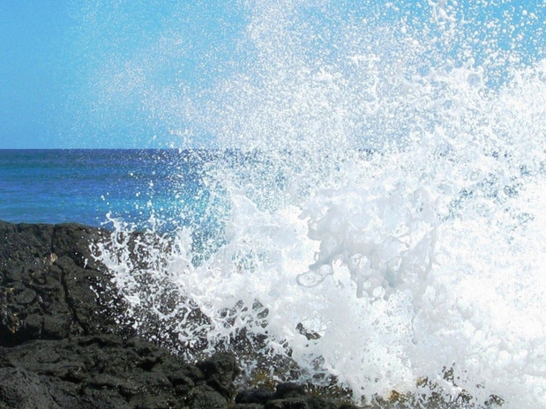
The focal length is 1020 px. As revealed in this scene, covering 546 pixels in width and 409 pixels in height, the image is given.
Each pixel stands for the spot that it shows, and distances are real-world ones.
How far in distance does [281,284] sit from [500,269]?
2243 mm

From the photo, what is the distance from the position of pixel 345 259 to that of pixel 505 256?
1.60 metres

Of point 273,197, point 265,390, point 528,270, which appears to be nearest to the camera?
point 265,390

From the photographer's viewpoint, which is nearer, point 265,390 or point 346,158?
point 265,390

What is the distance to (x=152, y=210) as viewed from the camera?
28847 mm

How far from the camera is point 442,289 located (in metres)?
9.83

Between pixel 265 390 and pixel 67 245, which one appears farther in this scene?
pixel 67 245

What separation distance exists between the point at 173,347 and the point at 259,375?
3.73ft

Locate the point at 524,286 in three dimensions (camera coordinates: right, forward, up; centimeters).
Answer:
(239, 965, -79)

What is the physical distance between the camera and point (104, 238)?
11200 millimetres

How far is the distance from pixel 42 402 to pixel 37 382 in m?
0.21

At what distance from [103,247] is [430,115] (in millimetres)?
3753

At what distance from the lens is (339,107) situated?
11827mm

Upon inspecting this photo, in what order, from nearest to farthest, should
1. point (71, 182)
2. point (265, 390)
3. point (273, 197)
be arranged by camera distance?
1. point (265, 390)
2. point (273, 197)
3. point (71, 182)

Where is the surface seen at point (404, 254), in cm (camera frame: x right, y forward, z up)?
(130, 1008, -50)

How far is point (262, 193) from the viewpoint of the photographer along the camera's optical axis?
13.0 meters

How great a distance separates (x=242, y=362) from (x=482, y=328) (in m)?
2.31

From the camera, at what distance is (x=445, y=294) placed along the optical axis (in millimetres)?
9794

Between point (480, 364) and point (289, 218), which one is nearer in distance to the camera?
point (480, 364)

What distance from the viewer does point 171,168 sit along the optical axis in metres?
54.1

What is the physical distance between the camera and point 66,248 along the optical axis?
428 inches

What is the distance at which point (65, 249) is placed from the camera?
35.7 feet

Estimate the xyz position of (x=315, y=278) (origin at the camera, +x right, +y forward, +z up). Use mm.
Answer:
(434, 10413, -769)
